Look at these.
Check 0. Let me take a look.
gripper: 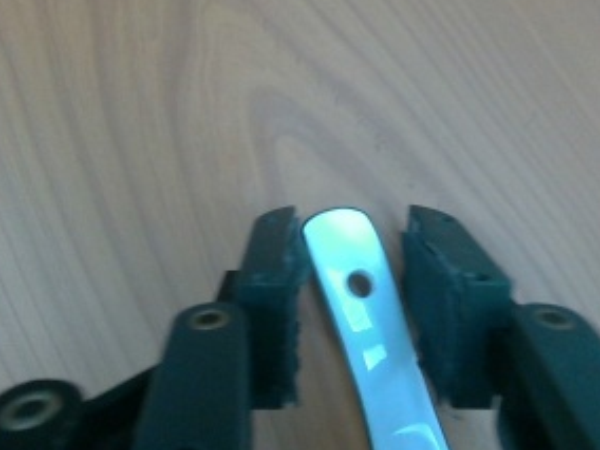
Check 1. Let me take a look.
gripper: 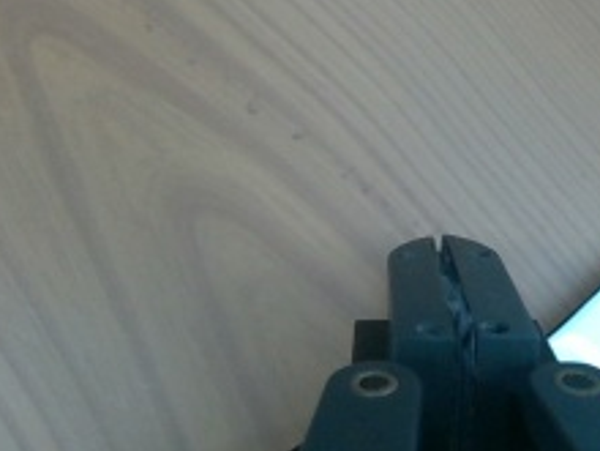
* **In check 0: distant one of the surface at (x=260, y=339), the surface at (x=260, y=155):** the surface at (x=260, y=155)
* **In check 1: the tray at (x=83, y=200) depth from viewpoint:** 0.132 m
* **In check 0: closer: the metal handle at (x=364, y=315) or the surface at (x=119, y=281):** the metal handle at (x=364, y=315)
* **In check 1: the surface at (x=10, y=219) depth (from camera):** 0.135 m
